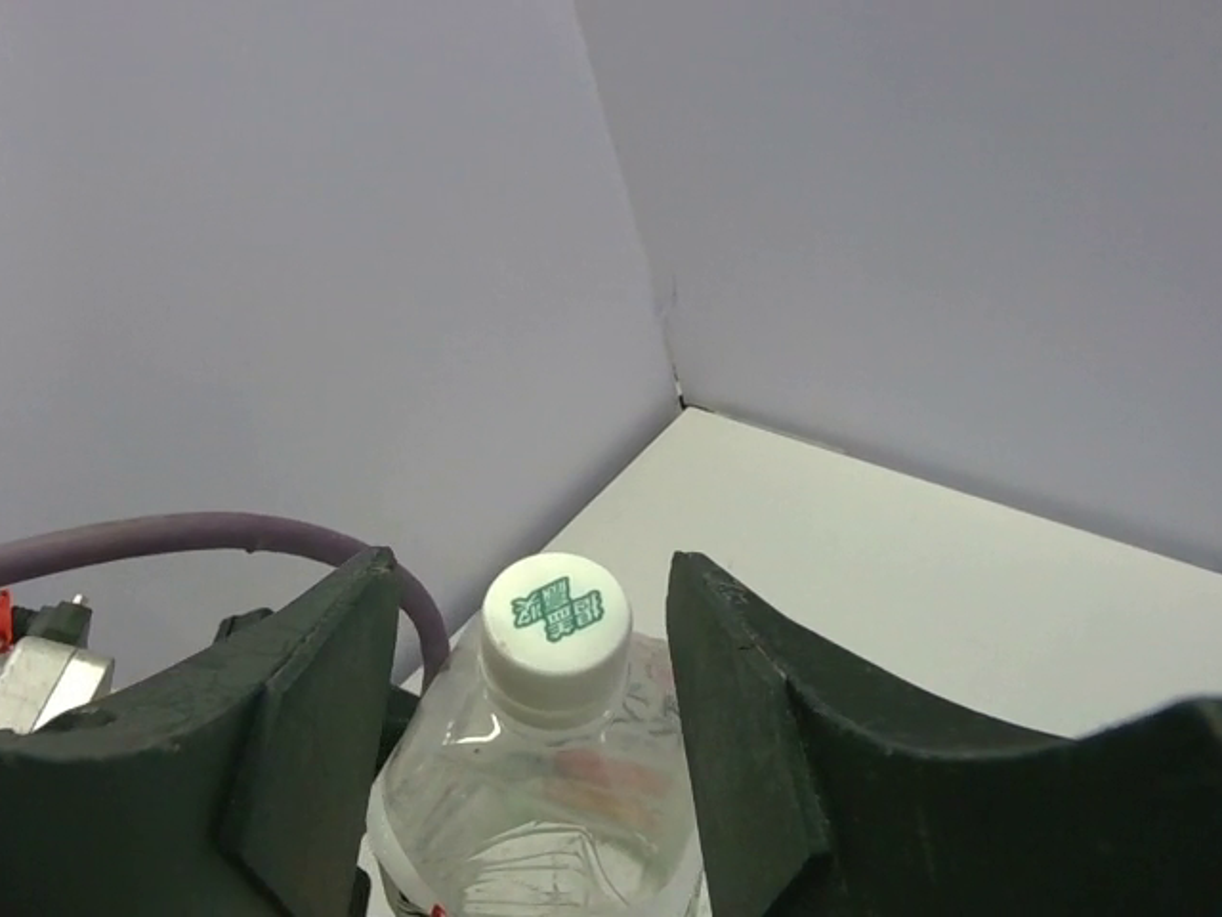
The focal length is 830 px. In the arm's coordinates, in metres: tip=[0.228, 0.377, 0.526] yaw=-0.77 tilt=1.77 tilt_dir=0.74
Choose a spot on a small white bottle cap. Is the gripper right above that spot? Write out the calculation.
Small white bottle cap: at (554, 648)
Spot straight below the gripper: (553, 614)
Gap right in the image ≈ 0.000 m
Gap up in the image ≈ -0.007 m
Image right, in the arm's axes = (cos(yaw), sin(yaw)) = (cos(-0.77), sin(-0.77)) = (0.718, -0.696)
Image up, in the arm's axes = (-sin(yaw), cos(yaw)) = (0.696, 0.718)
Move = gap right · image right + gap up · image up = 0.000 · (0.718, -0.696) + (-0.007) · (0.696, 0.718) = (-0.005, -0.005) m
New position = tip + move = (0.228, 0.377) + (-0.005, -0.005) = (0.223, 0.372) m
Distance to move = √((-0.005)² + (-0.005)²) = 0.007 m
Lined up (within 0.02 m)? 0.007 < 0.02, so yes
